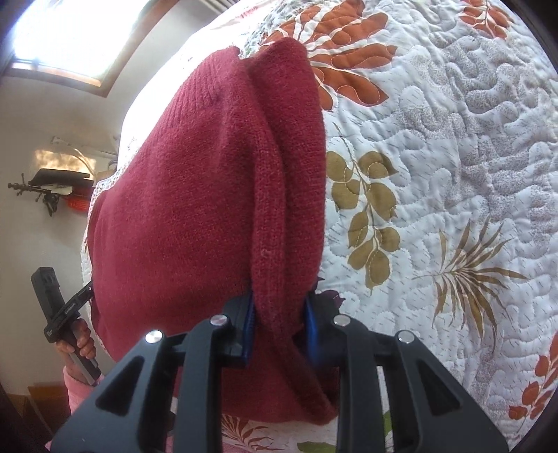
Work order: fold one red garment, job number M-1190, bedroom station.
Query: The spot at (380, 166) — depth? No need to be exact.
Result: Estimated at 13 cm.
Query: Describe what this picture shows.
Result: A black gripper reaches toward a piece of dark red fabric lying on a white quilted cover printed with leaves, while a hand holds a black device at the left.
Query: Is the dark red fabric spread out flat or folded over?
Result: Folded over
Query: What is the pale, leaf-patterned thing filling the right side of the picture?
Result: A quilted cover
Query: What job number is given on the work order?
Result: The job number is M-1190.
Query: Are the camera and the point seen at (216, 195) separated by more than 7.5 cm? Return a boolean.
Result: True
Query: Find out if the spot at (285, 393) is farther than 23 cm from the camera
Return a boolean.
Result: False
